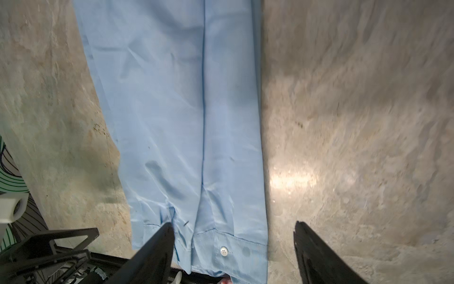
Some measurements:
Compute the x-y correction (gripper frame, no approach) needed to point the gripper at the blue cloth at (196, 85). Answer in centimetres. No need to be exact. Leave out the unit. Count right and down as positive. (-4, -6)
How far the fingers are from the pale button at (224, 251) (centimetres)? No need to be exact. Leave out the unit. 17
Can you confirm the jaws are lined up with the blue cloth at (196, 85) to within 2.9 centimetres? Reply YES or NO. NO
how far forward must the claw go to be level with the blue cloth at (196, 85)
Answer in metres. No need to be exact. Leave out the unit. 0.12
